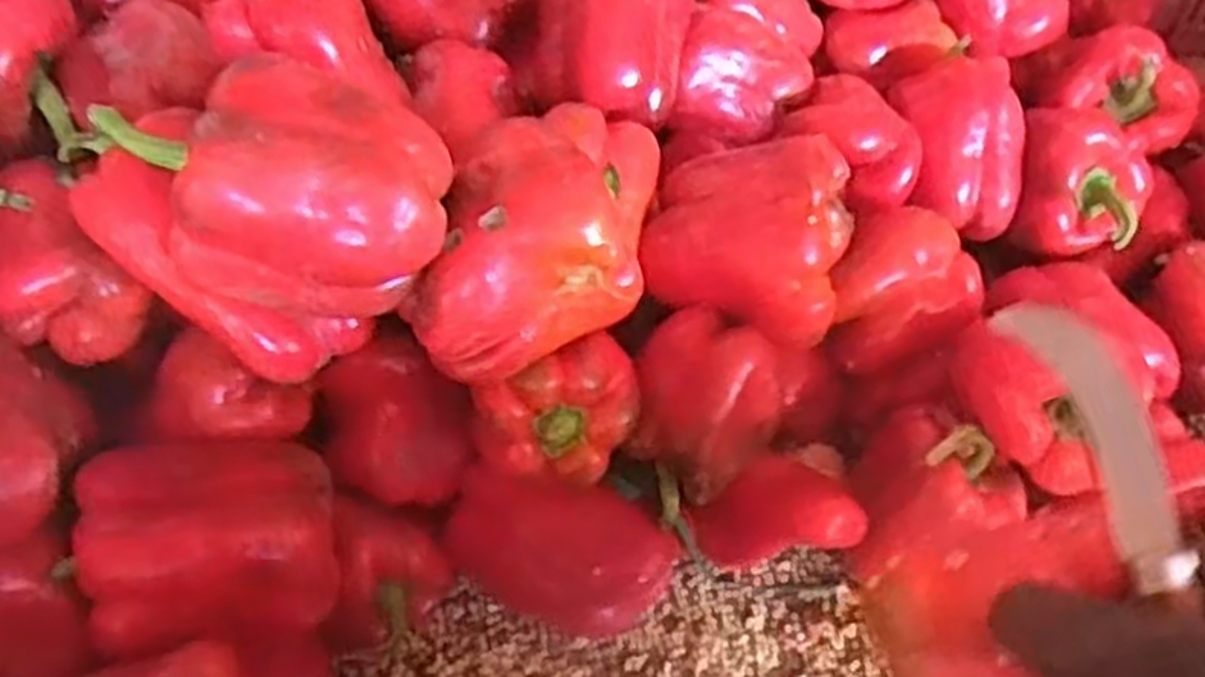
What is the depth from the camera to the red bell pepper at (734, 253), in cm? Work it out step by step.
Edges: (641, 237), (852, 237)
Physical size parallel to the image plane: about 11.1 cm
Apparent size = 852 - 641 = 211 px
Focal length: about 1060 px
Depth = focal length * physical size / apparent size = 1060 * 11.1 / 211 = 55.8 cm
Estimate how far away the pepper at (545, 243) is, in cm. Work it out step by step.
Edges: (516, 116), (516, 374)
Physical size parallel to the image plane: about 11.8 cm
Apparent size = 374 - 116 = 258 px
Depth = focal length * physical size / apparent size = 1060 * 11.8 / 258 = 48.5 cm
